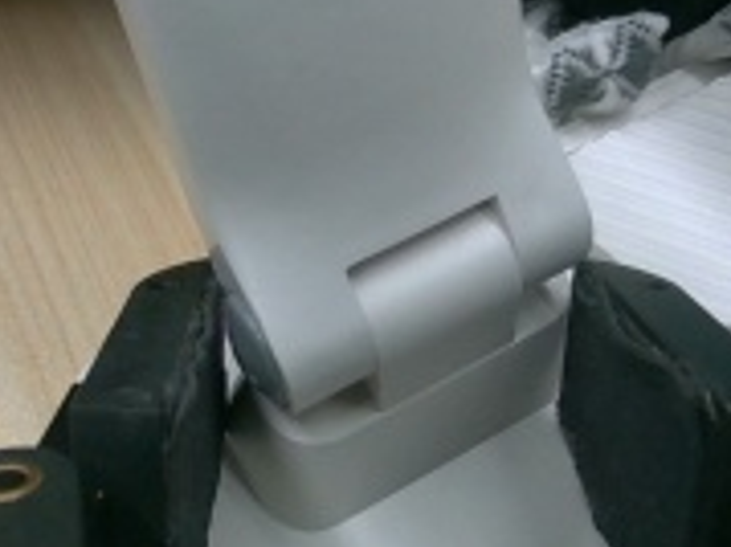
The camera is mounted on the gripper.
Depth of the surface at 165,46 from the viewer?
a. 0.040 meters
b. 0.073 meters
c. 0.022 meters
d. 0.132 meters
b
Is the distance from the camera to the surface at 671,79 greater than the distance to the surface at 328,422?
a. Yes
b. No
a
Checking: how far is the surface at 46,124 from my camera right now?
a. 0.250 meters
b. 0.119 meters
c. 0.172 meters
c
camera to the surface at 455,459 distance pls
a. 0.344 meters
b. 0.194 meters
c. 0.109 meters
c
